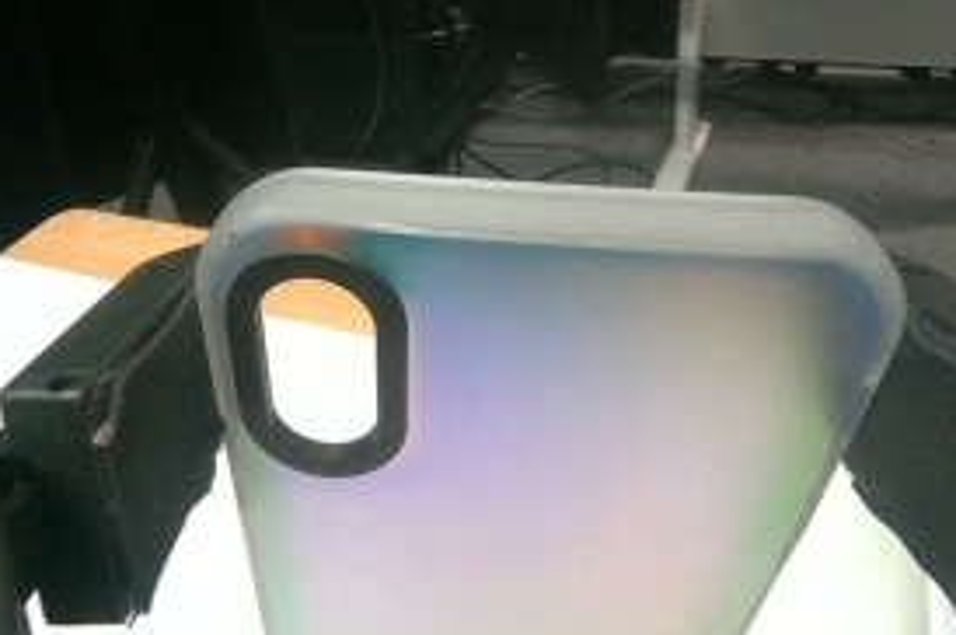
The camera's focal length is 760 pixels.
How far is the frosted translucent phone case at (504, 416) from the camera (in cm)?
7.8
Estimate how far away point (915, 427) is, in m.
0.079
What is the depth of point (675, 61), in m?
2.126
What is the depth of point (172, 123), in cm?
158.9
